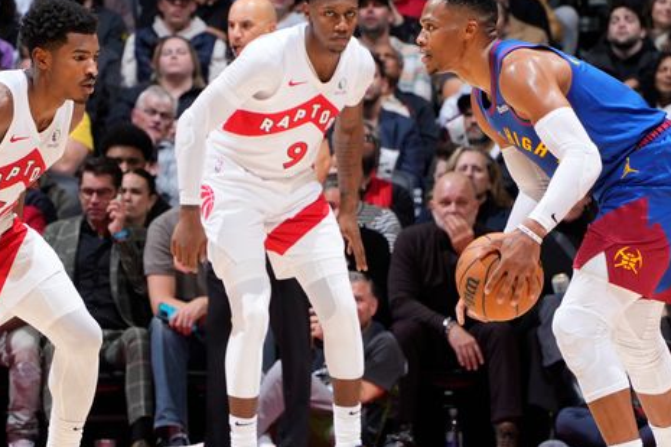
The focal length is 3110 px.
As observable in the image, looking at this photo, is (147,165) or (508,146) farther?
(147,165)

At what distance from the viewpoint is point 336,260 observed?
12771 millimetres

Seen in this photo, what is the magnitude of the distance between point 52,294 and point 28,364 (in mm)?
4963

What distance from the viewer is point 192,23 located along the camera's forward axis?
2110 centimetres

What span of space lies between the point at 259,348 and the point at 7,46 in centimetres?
869

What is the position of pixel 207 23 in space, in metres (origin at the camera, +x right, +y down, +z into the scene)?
(-0.91, -1.41, 21.95)

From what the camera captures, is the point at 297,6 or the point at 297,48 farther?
the point at 297,6

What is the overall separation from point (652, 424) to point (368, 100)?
8.52 meters

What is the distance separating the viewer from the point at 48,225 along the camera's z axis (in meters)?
17.0

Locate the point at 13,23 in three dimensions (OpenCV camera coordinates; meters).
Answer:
(-2.24, -1.39, 21.67)

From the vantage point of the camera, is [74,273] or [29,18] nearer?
[29,18]

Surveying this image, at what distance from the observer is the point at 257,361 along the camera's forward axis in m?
12.6

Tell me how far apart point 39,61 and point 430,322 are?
18.5 ft

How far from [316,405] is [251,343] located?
10.8 feet

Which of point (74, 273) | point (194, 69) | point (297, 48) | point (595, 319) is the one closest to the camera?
point (595, 319)

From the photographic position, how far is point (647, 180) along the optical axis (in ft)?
33.2

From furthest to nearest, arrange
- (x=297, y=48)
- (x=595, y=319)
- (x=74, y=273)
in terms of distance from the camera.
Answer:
(x=74, y=273), (x=297, y=48), (x=595, y=319)

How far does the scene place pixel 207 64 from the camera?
20756 millimetres

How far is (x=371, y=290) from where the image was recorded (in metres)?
15.9

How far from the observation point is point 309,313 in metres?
15.0

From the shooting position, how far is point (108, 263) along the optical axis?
1653cm

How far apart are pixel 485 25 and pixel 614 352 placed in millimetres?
1182

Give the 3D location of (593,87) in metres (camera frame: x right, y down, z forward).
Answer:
(0.85, -0.45, 10.26)
